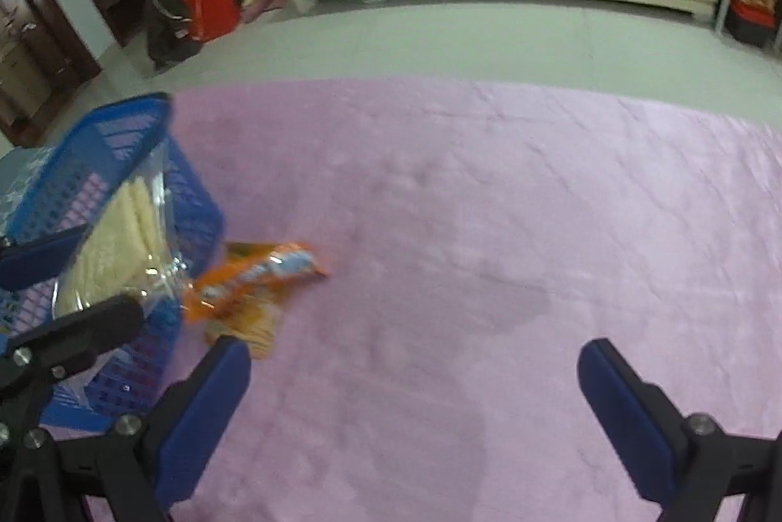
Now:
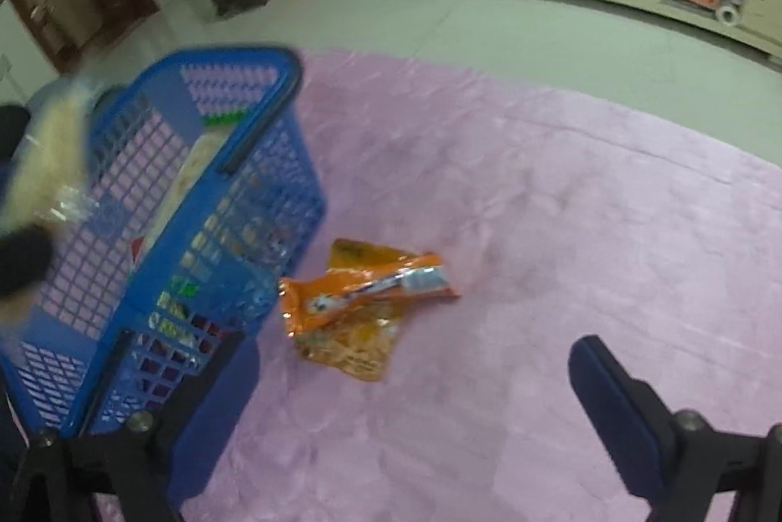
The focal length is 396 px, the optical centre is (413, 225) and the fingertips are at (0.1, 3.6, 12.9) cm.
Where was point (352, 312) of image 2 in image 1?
[240, 301]
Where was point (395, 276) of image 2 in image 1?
[265, 263]
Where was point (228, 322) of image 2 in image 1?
[155, 326]
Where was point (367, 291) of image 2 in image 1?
[244, 280]
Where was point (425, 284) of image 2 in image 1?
[295, 267]
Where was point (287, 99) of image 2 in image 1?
[155, 136]
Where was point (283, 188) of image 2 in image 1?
[181, 210]
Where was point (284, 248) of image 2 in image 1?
[187, 259]
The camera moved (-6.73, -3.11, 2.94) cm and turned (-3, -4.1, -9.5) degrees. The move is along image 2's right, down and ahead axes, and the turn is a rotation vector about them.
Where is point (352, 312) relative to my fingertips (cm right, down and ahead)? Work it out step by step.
Match in image 1: (240, 301)
Lens distortion: too large to triangulate
Depth ≈ 22.9 cm
Right of the camera ≈ -3.6 cm
Down from the camera ≈ 5.2 cm
From the fingertips = (right, down, depth) - fingertips = (-3.6, 5.2, 22.9) - (0.1, 3.6, 12.9) = (-3.7, 1.6, 10.0) cm
Between the fingers? no
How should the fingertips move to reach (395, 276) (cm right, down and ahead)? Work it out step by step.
Match in image 1: (265, 263)
Lens distortion: too large to triangulate
Depth ≈ 22.7 cm
Right of the camera = (x - centre x) × depth / focal length = (395 - 413) × 22.7 / 396 = -1.0 cm
Down from the camera = (y - centre y) × depth / focal length = (276 - 225) × 22.7 / 396 = 2.9 cm
From the fingertips = (right, down, depth) - fingertips = (-1.0, 2.9, 22.7) - (0.1, 3.6, 12.9) = (-1.1, -0.7, 9.8) cm
Between the fingers? no
